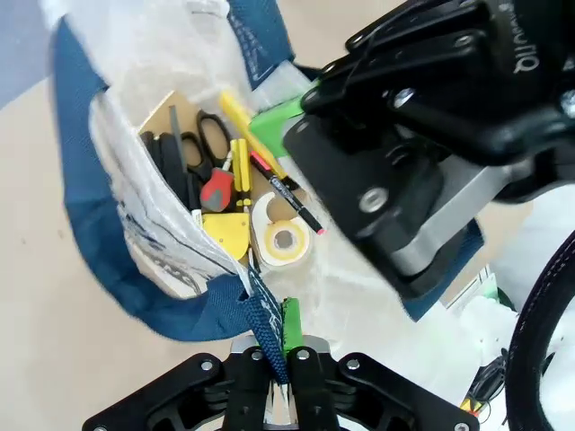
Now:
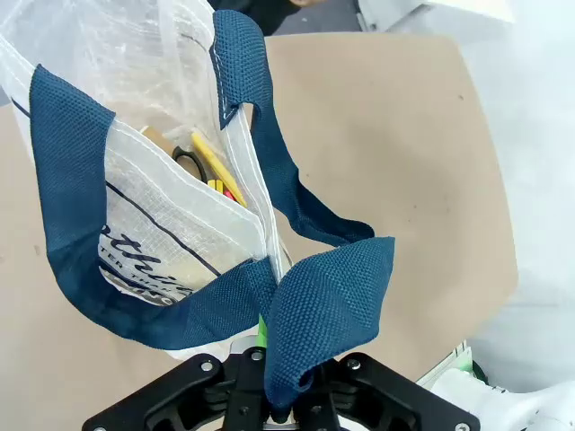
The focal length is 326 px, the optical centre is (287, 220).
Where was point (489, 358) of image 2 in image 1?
[515, 285]
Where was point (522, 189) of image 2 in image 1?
hidden
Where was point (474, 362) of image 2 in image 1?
[499, 289]
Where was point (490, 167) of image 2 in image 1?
hidden
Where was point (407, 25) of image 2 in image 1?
out of view
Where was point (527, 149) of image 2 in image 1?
hidden
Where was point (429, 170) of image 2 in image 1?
hidden
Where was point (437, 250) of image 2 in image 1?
hidden
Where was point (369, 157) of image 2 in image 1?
hidden
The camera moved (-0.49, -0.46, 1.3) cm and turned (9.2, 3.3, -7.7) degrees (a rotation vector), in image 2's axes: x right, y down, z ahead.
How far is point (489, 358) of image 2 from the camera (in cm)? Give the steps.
In image 1: (515, 285)
Lens distortion: too large to triangulate
Estimated depth ≈ 124.8 cm
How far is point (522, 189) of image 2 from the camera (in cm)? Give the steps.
In image 1: hidden, so can't triangulate
Estimated depth ≈ 93.6 cm
